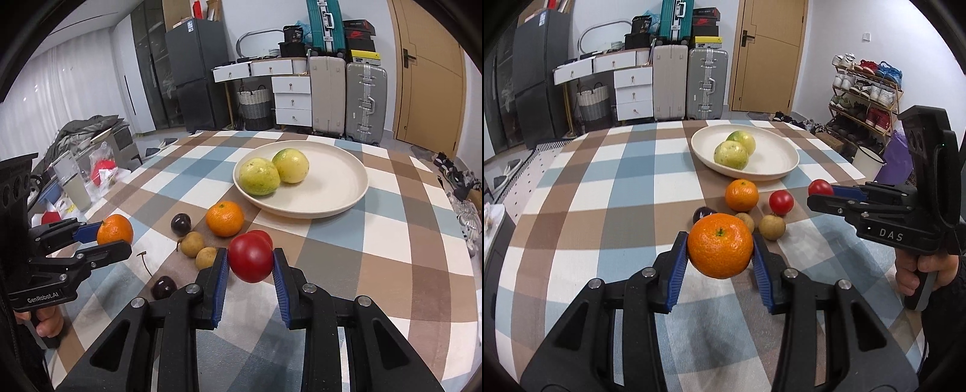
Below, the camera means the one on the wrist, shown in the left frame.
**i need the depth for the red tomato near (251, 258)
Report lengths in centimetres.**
10.5 cm.

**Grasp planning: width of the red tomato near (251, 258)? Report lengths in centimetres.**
2.8 cm.

